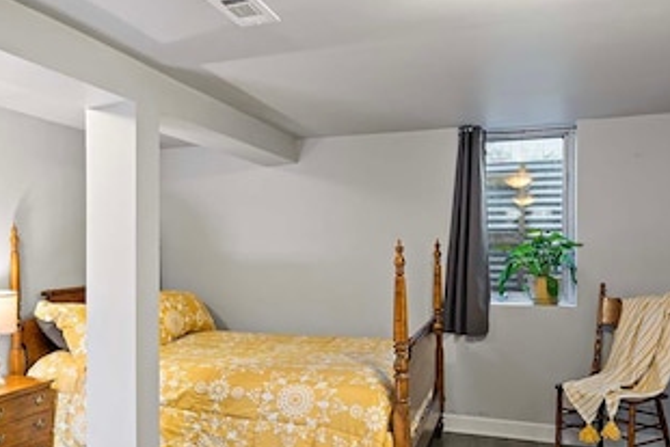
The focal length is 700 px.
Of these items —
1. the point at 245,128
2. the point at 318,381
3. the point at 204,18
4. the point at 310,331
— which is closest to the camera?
the point at 204,18

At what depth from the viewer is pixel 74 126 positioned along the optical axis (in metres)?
4.67

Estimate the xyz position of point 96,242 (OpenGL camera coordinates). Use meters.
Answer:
(-1.13, -0.09, -3.16)

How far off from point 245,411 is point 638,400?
2317 millimetres

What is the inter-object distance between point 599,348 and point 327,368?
7.00ft

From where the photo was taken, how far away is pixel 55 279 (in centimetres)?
449

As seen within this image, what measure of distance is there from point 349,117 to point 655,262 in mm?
2252

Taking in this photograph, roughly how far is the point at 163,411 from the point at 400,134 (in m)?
2.81

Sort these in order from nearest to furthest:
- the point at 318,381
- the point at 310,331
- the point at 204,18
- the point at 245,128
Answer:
the point at 204,18 < the point at 318,381 < the point at 245,128 < the point at 310,331

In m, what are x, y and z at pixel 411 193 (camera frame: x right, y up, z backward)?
(0.53, 0.22, -5.43)

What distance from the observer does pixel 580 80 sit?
157 inches

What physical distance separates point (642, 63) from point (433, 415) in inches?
95.9

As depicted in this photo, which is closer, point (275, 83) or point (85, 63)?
point (85, 63)

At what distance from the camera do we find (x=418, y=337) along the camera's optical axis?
163 inches

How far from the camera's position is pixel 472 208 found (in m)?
5.26

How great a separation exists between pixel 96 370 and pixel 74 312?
1.01 metres

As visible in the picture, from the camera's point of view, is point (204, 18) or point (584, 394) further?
point (584, 394)

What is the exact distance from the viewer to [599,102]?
15.1 feet

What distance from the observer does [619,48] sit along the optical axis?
338 centimetres

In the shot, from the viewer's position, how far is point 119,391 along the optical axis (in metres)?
3.09

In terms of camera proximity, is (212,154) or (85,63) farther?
(212,154)

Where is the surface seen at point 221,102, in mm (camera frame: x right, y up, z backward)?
(-680, 712, -4094)

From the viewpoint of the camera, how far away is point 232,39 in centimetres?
289
